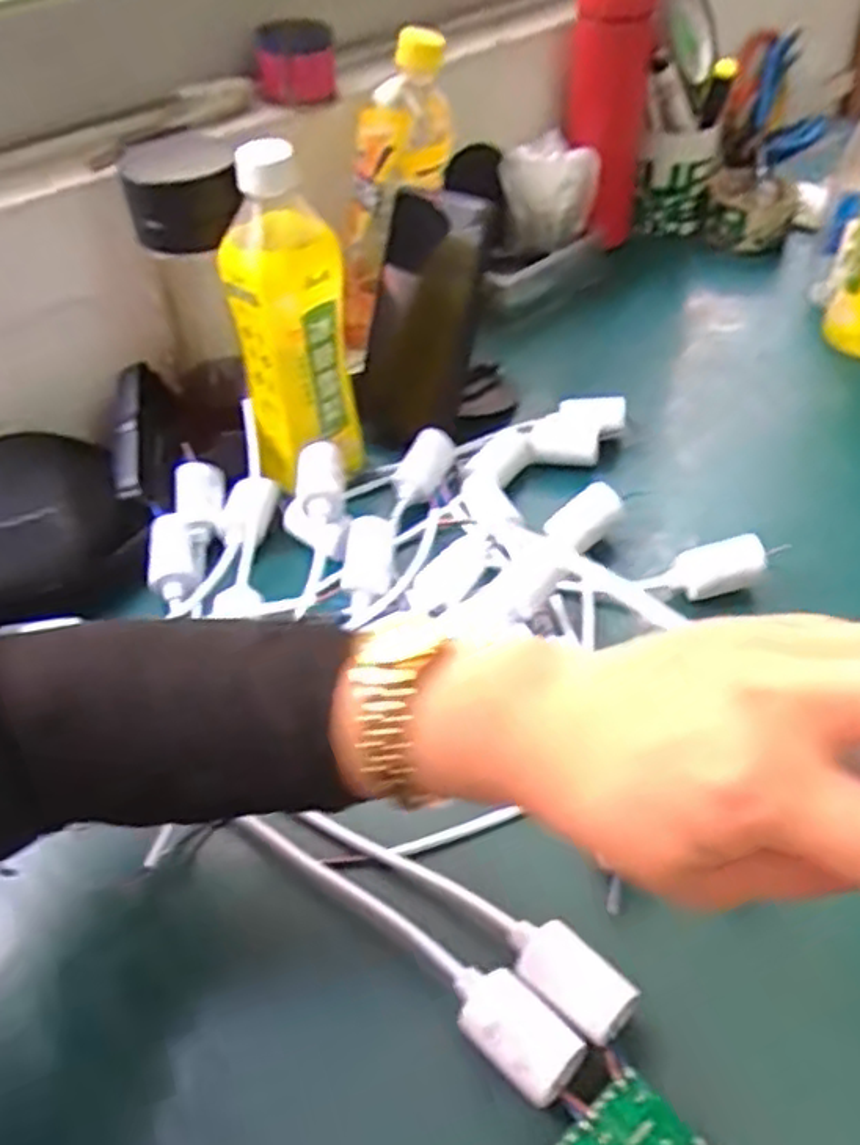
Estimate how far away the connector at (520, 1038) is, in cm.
34.1
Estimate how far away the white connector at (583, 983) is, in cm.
35.2
